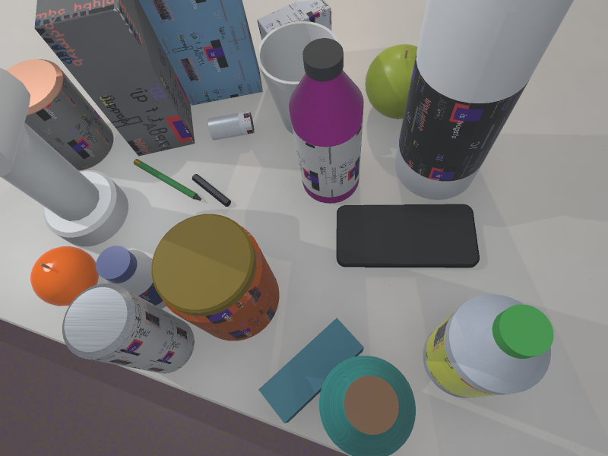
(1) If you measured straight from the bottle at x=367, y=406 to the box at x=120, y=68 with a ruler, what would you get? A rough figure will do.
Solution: 36 centimetres.
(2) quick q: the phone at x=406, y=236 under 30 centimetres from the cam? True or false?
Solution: False.
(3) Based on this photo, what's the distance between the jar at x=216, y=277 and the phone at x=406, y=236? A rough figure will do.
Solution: 21 centimetres.
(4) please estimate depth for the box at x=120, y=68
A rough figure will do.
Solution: 39 centimetres.
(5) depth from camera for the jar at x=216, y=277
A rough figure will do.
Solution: 31 centimetres.
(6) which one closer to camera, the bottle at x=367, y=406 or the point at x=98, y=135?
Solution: The bottle at x=367, y=406.
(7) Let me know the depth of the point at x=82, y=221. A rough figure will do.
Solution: 44 centimetres.
